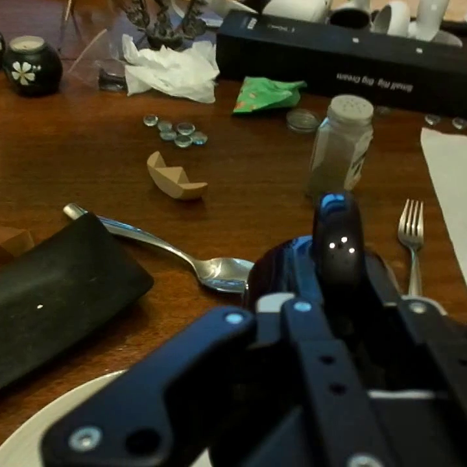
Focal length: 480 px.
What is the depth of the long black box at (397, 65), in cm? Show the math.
Real size ≈ 9.5 cm
Edge pixels: (390, 107), (402, 38)
Size in the image = √((402 - 390)² + (107 - 38)²) = 70 px
Depth = focal length × real size / size in the image = 480 × 9.5 / 70 = 65.1 cm
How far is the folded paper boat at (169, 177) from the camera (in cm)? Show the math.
Real size ≈ 6.5 cm
Edge pixels: (147, 163), (200, 198)
Size in the image = √((200 - 147)² + (198 - 163)²) = 64 px
Depth = focal length × real size / size in the image = 480 × 6.5 / 64 = 48.8 cm
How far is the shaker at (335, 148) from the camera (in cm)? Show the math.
Real size ≈ 5.1 cm
Edge pixels: (314, 141), (364, 157)
Size in the image = √((364 - 314)² + (157 - 141)²) = 52 px
Depth = focal length × real size / size in the image = 480 × 5.1 / 52 = 47.1 cm
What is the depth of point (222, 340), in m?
0.110
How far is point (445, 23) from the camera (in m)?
0.823
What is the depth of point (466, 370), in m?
0.094
